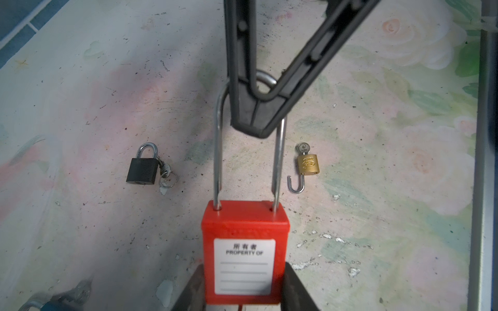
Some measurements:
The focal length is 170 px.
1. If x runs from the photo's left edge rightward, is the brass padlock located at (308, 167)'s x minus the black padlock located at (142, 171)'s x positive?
yes
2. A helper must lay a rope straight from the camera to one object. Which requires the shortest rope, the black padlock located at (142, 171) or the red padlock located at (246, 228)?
the red padlock
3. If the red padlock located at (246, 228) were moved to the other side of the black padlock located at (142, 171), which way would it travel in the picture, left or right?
left
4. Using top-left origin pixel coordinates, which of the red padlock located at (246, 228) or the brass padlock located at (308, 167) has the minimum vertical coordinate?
the brass padlock
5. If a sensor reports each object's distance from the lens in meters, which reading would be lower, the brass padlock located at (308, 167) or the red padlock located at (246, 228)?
the red padlock
